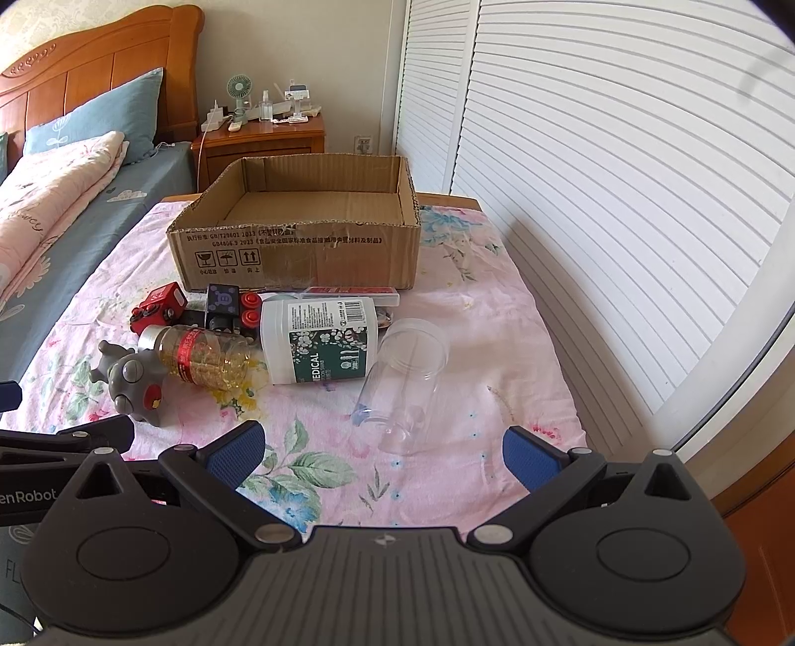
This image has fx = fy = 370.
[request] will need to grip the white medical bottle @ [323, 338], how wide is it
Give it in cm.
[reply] I'd put it at 8.4 cm.
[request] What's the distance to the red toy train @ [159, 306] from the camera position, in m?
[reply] The camera is 0.303 m from the red toy train @ [159, 306].
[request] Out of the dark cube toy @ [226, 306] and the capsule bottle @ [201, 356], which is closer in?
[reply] The capsule bottle is closest.
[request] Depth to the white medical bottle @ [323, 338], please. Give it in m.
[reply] Its depth is about 0.255 m.
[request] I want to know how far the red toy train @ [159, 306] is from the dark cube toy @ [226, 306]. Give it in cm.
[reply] Estimated: 7.7 cm.
